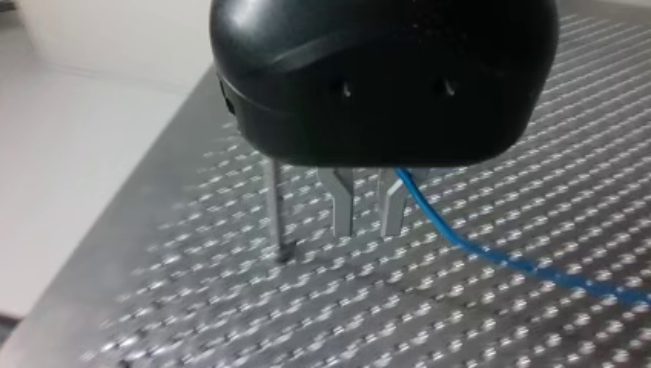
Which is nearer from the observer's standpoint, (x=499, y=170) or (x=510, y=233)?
(x=510, y=233)

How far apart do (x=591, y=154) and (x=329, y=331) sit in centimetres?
29.2

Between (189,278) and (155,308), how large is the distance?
0.03 meters

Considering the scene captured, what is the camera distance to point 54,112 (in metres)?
1.32

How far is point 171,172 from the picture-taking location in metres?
0.37

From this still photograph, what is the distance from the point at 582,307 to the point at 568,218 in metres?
0.08

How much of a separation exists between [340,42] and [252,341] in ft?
0.78

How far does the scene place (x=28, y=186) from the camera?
1.12m

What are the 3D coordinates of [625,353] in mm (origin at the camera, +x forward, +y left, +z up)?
(285, -181, -97)

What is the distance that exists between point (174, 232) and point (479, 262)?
215 millimetres

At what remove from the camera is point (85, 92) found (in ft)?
4.58

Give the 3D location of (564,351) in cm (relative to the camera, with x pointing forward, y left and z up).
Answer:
(28.4, -14.2, -9.5)

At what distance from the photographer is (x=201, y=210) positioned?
1.131ft

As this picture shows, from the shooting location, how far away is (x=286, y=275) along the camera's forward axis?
12.23 inches

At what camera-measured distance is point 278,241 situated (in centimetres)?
31.1

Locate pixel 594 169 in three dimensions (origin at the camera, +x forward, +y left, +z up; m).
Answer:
(0.402, -0.228, 0.021)

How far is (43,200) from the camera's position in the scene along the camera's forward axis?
109.7cm

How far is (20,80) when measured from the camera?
56.03 inches

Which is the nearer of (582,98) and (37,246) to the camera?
(582,98)

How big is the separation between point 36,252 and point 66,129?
0.42 metres

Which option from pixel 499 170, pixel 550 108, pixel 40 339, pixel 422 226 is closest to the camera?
pixel 40 339

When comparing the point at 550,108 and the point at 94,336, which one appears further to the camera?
the point at 550,108

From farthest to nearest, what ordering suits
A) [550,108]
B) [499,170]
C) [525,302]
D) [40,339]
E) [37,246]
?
[37,246]
[550,108]
[499,170]
[525,302]
[40,339]
